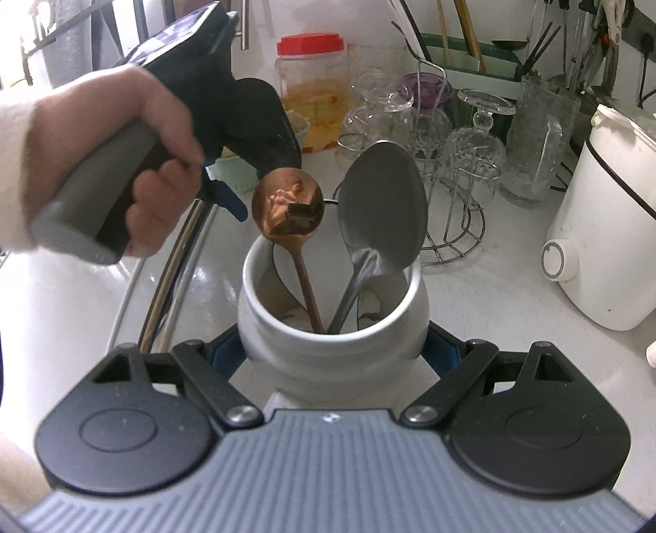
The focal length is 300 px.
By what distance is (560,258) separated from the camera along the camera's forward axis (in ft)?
0.726

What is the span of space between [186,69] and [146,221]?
0.283 feet

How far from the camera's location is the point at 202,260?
28.4 centimetres

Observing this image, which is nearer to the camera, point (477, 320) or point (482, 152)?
point (477, 320)

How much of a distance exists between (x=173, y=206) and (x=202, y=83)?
0.075m

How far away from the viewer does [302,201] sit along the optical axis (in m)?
0.112

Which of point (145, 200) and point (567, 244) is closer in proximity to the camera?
point (145, 200)

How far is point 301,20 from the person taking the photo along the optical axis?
0.363 m

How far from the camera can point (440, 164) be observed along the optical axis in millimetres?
310

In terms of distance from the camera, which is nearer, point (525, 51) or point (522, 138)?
point (522, 138)

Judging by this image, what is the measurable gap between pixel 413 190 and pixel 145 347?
0.246m

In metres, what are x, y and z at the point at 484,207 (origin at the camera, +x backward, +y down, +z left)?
(-0.332, -0.054, -0.183)

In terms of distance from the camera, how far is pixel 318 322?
121 millimetres

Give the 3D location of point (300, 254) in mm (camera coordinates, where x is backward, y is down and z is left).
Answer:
(-117, 1, 13)

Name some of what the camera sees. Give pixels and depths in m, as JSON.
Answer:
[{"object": "white ceramic holder", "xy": [333, 362], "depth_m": 0.090}, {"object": "copper spoon", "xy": [289, 209], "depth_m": 0.111}, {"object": "grey metal spoon", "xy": [383, 204], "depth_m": 0.100}]

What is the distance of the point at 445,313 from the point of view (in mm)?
238

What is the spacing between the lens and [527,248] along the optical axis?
286mm

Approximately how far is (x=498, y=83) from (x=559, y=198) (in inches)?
7.48
